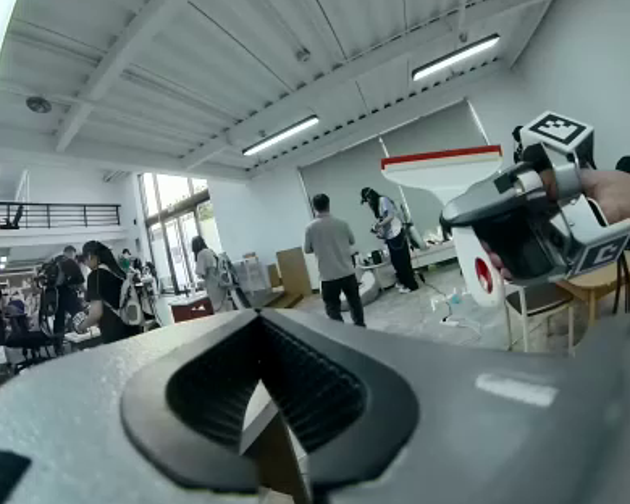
**distance from camera to pixel 151,113? I need it in m. Return JSON.**
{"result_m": 1.90}

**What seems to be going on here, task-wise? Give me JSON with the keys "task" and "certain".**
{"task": "someone appears to be using hand-held grippers, one of them holding a white tool with a red edge, perhaps for a cleaning demonstration", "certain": false}

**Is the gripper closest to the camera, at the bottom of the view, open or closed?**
Closed, or nearly so; its tips meet

**Figure out whether the squeegee at 440,172 or pixel 289,18 is nearer the camera. Return JSON.**
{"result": "squeegee at 440,172"}

**Going by depth from the camera, is pixel 331,115 the nearer one relative to pixel 163,220? Return JSON.**
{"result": true}

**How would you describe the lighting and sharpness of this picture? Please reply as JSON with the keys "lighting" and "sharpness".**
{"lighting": "bright indoor light from ceiling strip lights and tall windows", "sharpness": "somewhat soft, with wide-angle distortion"}

**The squeegee at 440,172 and pixel 50,251: distance? I need it in m. Return JSON.**
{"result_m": 8.35}

